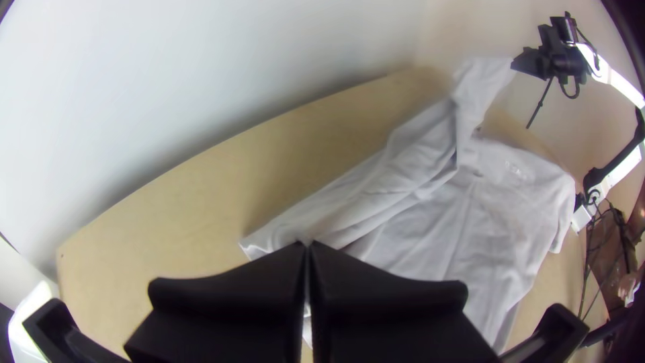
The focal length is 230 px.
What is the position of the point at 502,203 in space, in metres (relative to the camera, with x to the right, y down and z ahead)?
(0.352, 0.031, 0.305)

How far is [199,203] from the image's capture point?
12.20 inches

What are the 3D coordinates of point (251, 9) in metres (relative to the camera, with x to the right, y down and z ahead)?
(-0.128, -0.413, 0.416)

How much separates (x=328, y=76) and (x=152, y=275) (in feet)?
2.427

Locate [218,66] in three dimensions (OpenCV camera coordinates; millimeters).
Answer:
(-211, -285, 474)

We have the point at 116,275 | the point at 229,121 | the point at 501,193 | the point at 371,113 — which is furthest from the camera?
the point at 229,121

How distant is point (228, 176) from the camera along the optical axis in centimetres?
34.2

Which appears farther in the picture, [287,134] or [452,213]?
[287,134]

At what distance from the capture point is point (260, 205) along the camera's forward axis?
12.19 inches

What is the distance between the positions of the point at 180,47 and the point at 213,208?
1.209 ft

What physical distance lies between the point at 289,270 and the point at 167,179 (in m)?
0.355

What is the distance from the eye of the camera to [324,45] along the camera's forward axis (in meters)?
0.620

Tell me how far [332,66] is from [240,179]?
566 millimetres

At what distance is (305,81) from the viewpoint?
67.9 centimetres

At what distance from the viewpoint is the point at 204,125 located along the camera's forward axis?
557 millimetres

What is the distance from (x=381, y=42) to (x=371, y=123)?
573mm

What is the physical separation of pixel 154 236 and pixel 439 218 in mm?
405

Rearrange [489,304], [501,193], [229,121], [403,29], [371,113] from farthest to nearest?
[403,29]
[229,121]
[371,113]
[501,193]
[489,304]

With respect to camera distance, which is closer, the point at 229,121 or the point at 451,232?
the point at 451,232

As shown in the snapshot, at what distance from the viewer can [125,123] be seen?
0.399 metres

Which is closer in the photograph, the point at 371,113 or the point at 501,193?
the point at 501,193

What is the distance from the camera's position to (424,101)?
0.505 meters

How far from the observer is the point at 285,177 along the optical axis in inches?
13.45
